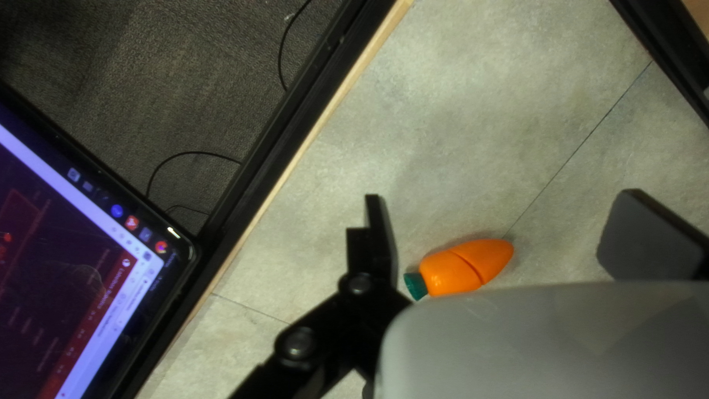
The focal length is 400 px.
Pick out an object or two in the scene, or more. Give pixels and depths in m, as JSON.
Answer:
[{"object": "orange carrot", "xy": [455, 269], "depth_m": 0.270}, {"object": "table", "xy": [472, 133], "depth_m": 0.261}]

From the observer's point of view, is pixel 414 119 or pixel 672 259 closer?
pixel 672 259

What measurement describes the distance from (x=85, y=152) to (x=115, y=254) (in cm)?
6.5

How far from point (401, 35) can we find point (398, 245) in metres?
0.14

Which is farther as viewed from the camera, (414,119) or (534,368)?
(414,119)

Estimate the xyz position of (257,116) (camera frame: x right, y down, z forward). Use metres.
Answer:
(-0.243, -0.219, 1.021)

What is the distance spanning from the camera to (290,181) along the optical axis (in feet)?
0.81

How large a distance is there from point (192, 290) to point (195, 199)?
884 mm

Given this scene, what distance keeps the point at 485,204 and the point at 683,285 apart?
207 millimetres

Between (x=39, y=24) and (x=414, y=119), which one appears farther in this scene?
(x=39, y=24)

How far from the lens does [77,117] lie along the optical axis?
0.94 meters

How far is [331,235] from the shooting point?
27.1 centimetres

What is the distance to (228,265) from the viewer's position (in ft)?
0.86

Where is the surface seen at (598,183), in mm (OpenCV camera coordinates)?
(187, -14, 302)

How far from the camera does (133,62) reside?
0.91 metres

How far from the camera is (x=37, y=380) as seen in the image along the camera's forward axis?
26.6 centimetres

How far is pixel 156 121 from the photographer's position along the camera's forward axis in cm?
97.8

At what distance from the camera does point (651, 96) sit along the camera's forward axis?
280 millimetres
